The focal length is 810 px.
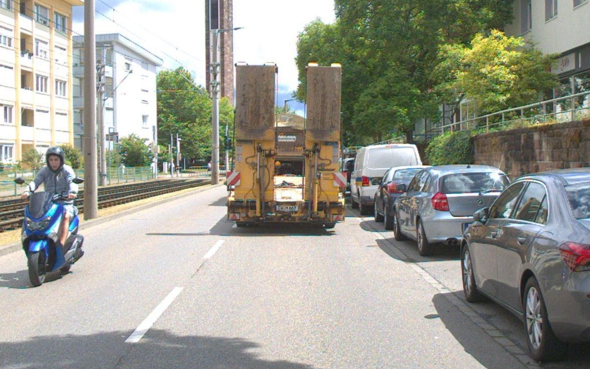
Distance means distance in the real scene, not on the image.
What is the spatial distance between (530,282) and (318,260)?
21.4 feet

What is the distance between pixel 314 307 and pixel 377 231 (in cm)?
972

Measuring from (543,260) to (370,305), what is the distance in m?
2.89

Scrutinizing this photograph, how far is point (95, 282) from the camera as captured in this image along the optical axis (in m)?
10.3

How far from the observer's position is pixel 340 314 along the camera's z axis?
838cm

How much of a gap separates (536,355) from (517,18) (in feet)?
80.9

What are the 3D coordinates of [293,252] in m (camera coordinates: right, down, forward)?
(-0.01, 1.11, 14.00)

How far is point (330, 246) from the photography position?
15.2 m

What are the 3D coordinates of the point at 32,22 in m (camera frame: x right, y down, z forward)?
(-19.97, -11.72, 61.75)

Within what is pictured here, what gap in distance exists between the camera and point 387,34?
90.1 feet

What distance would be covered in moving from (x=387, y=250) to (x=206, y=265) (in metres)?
3.66

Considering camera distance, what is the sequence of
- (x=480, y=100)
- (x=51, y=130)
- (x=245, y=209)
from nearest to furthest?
(x=245, y=209), (x=480, y=100), (x=51, y=130)

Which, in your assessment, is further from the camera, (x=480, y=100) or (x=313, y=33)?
(x=313, y=33)

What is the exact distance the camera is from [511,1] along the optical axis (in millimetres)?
28771

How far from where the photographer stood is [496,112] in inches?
752

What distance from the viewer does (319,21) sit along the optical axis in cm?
3168

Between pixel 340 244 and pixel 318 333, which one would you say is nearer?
pixel 318 333

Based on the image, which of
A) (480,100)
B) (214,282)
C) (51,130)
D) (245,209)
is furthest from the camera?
(51,130)

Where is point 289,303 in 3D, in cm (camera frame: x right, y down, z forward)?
(-6, 124, 905)

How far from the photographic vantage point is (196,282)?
10.4 metres

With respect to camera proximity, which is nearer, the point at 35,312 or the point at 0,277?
the point at 35,312

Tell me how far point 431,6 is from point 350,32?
3.47 m

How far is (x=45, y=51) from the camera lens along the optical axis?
214 feet
